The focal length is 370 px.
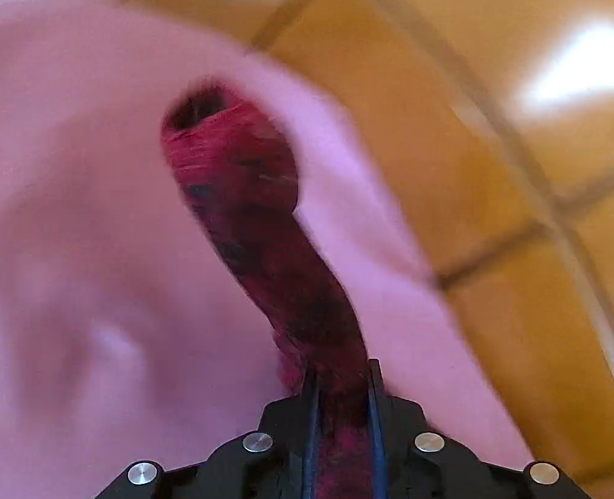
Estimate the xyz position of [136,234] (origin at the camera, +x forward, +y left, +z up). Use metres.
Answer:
(0.190, 0.093, 0.009)

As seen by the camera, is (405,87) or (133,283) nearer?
(133,283)

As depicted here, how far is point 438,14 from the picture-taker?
33.3 cm

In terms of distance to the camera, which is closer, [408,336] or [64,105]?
[64,105]

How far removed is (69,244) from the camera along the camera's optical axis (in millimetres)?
161

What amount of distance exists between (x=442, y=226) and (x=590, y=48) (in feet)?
0.898

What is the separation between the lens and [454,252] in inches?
16.46

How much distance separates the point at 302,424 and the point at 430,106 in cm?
38.1

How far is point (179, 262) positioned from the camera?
199 millimetres

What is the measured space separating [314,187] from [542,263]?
27.2cm

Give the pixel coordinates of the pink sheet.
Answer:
[10,239]

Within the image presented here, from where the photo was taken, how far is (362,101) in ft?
1.360

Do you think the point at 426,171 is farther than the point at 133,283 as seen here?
Yes

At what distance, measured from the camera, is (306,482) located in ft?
0.215

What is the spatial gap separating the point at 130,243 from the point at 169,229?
0.086 ft

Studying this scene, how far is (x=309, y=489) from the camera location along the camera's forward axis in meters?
0.064

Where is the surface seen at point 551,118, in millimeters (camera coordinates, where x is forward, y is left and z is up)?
(313, -249, 144)

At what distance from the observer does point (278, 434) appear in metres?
0.080
